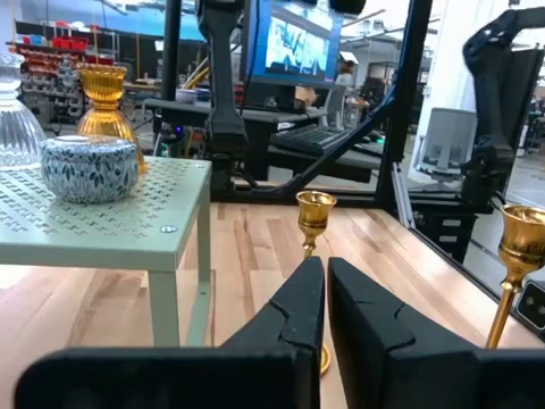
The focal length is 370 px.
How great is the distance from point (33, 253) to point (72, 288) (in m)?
0.241

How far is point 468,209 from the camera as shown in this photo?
890 millimetres

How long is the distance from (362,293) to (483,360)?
0.045m

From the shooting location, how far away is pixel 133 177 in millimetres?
278

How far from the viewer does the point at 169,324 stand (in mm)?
218

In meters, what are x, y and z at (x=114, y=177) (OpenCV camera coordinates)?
(-0.110, -0.019, 0.262)

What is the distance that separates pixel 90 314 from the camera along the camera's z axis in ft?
1.234

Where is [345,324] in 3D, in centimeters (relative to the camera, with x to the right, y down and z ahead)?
(1.7, 2.7, 8.2)

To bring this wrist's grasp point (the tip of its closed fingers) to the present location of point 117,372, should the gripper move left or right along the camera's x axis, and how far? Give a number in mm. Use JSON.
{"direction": "left", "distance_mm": 31}

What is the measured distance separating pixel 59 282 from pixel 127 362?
449mm

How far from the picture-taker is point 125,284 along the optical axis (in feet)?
1.406

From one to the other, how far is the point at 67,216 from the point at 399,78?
2.277 ft

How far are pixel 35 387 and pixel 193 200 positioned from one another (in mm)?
243

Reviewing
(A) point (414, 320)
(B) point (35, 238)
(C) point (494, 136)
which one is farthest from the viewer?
(C) point (494, 136)

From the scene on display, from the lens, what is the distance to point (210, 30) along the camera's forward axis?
2.134 ft

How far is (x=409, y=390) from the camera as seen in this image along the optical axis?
0.164ft

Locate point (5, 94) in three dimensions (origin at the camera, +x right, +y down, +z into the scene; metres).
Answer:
(-0.226, -0.093, 0.321)

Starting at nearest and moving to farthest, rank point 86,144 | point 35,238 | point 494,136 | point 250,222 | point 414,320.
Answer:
point 414,320 < point 35,238 < point 86,144 < point 250,222 < point 494,136

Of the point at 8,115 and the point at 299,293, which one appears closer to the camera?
the point at 299,293

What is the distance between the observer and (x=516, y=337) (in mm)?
394

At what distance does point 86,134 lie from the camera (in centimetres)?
31.4

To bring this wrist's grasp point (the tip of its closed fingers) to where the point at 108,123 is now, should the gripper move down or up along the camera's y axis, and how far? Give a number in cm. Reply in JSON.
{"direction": "up", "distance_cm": 8.9}

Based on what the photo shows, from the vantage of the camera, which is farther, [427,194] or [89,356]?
[427,194]

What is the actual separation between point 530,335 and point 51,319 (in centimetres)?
51.3

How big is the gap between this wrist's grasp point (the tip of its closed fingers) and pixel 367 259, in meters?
0.454

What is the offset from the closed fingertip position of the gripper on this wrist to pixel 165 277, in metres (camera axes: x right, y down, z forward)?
(-0.076, 0.021, 0.100)
